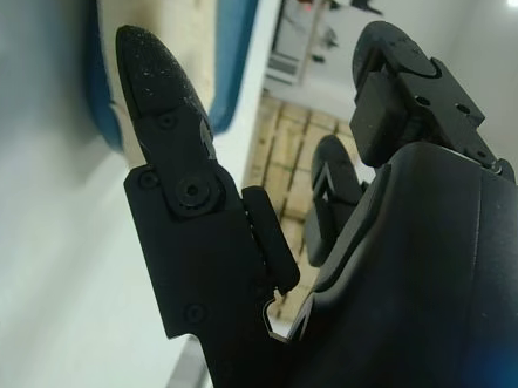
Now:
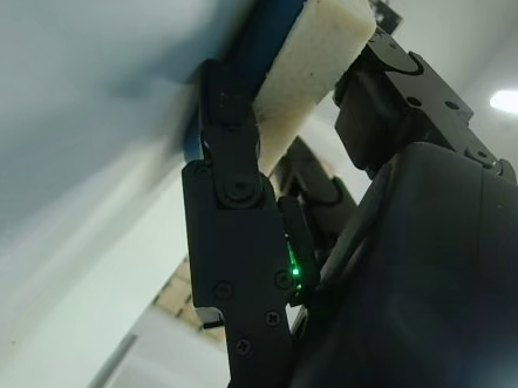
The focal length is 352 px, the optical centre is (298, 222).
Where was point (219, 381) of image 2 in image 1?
hidden
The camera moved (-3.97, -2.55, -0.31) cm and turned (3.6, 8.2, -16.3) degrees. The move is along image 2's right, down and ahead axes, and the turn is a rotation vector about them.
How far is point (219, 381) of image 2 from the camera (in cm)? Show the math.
Match in image 1: hidden, so can't triangulate
Depth ≈ 367.0 cm
